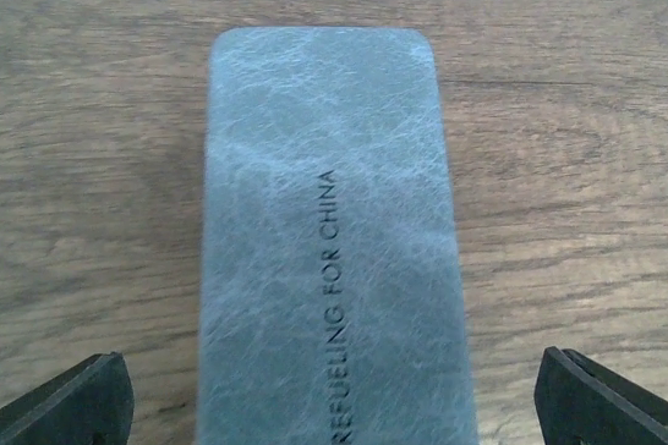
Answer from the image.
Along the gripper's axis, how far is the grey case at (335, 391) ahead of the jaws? About 0.011 metres.
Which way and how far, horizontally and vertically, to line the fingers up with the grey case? 0.000 metres to the right and 0.015 metres down.
